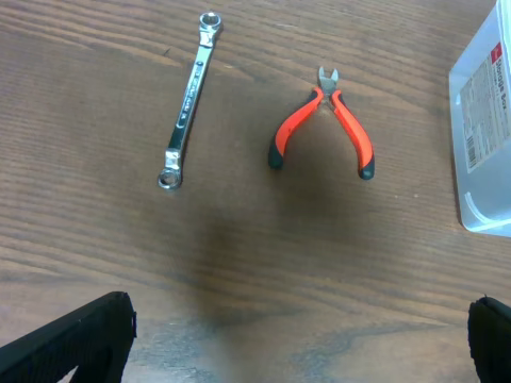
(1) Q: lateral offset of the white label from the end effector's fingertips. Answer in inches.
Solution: right by 4.9
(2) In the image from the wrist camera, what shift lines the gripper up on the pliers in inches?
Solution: right by 0.8, up by 0.7
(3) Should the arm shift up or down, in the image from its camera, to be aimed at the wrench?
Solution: up
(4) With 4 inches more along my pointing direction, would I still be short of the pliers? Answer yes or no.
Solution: yes
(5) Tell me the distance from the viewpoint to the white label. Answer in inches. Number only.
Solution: 9.0
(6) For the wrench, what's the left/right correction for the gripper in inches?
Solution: left by 3.2
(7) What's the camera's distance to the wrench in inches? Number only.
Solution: 12.2
